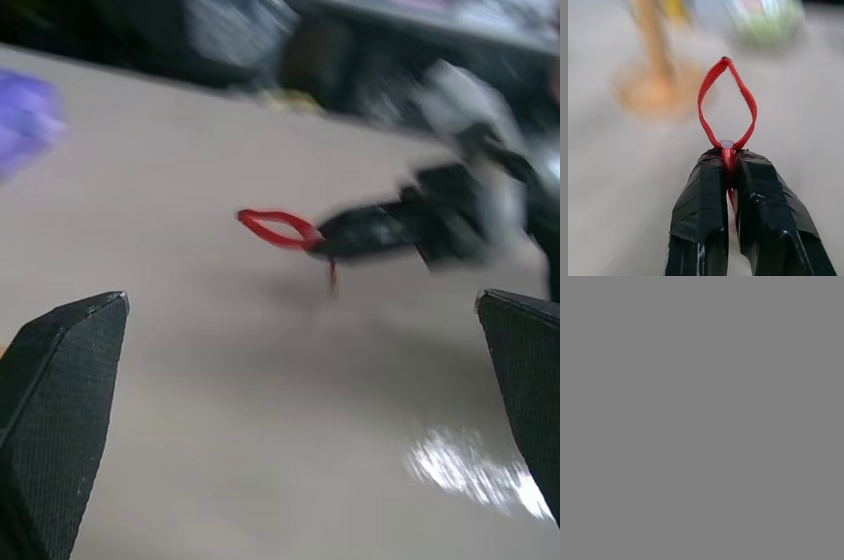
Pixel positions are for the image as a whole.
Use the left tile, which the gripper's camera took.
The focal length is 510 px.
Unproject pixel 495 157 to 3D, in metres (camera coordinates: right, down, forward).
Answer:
(0.129, -0.073, 0.307)

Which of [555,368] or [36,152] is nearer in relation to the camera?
[555,368]

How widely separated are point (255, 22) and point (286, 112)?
457mm

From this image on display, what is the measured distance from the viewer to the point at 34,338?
0.072 metres

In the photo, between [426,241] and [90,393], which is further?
[426,241]

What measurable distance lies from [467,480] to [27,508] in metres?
0.282

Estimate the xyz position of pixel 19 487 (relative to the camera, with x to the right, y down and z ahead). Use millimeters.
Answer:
(-31, 25, 58)

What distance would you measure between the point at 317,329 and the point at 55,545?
31.1cm

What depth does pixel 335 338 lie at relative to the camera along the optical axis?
0.367m

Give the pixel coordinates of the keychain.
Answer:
(278,229)

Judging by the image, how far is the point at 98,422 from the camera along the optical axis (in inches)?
3.26

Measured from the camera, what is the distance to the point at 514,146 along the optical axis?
12.34 inches

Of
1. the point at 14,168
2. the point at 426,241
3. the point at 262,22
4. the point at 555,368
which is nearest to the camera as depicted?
the point at 555,368

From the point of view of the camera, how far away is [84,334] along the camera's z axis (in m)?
0.079

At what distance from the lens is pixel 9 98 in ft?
1.529

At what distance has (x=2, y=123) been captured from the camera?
46.4 centimetres

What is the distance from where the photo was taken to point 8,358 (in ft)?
0.222

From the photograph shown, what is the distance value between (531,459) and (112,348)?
0.246 ft
